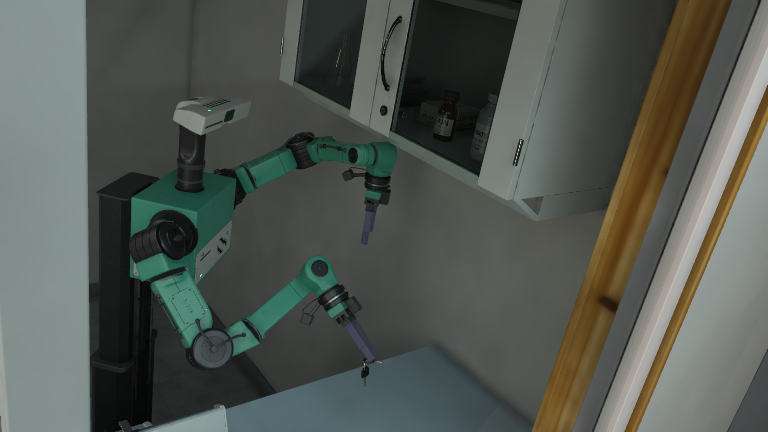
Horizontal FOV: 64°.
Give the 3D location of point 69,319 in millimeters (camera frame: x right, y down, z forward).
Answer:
(-181, 60, 357)

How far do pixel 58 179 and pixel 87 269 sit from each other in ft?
0.189

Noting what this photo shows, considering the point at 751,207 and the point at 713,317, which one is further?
the point at 713,317

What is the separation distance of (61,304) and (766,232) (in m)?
1.021

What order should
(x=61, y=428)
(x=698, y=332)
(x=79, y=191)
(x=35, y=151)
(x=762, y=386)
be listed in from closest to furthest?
(x=35, y=151) < (x=79, y=191) < (x=61, y=428) < (x=698, y=332) < (x=762, y=386)

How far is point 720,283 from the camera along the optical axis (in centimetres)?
96.1

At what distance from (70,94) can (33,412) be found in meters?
0.193

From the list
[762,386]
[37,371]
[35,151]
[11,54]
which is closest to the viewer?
[11,54]

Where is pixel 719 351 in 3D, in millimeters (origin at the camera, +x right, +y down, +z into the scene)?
(598, 241, 1105)

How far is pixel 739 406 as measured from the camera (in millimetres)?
1372

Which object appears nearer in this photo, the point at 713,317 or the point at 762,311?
the point at 713,317

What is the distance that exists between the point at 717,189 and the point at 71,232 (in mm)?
791

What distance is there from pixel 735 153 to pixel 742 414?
875mm

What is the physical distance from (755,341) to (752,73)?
683 millimetres

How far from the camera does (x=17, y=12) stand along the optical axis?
0.281m

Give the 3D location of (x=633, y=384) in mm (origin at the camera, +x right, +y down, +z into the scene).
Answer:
(379, 256, 943)

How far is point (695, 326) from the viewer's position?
97.3 centimetres

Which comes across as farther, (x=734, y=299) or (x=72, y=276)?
(x=734, y=299)

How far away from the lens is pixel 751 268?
3.351ft

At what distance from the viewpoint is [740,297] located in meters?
1.050

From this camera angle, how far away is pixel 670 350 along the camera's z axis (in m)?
0.950

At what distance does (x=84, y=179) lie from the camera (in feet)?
1.081

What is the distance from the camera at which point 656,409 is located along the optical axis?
1027 millimetres
